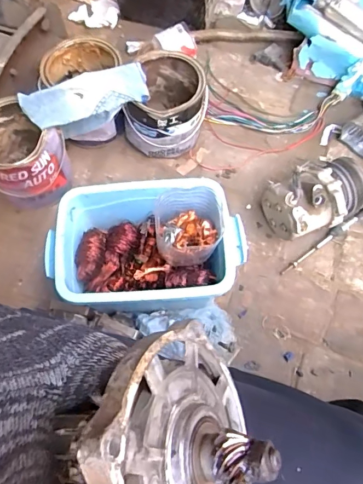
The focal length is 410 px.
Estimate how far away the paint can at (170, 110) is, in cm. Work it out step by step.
Edge pixels: (166, 50), (166, 158)
Physical span ≈ 21.3 cm
Span in the image = 158 - 50 = 108 px
Depth = focal length × physical span / span in the image = 410 × 21.3 / 108 = 80.9 cm
